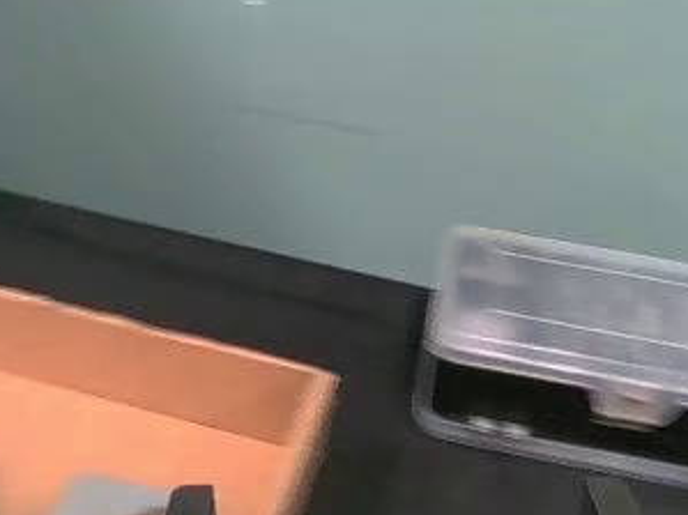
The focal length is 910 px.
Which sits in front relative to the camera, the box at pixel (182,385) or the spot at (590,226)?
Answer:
the box at pixel (182,385)
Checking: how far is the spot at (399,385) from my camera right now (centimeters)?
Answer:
about 39.7 centimeters
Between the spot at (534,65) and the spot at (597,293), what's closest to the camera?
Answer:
the spot at (597,293)
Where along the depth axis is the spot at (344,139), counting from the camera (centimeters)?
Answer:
about 72.6 centimeters
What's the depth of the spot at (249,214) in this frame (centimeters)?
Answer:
about 79.0 centimeters
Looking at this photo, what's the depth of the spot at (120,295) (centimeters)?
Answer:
about 42.4 centimeters
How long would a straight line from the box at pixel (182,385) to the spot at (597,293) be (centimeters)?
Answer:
about 17.4 centimeters
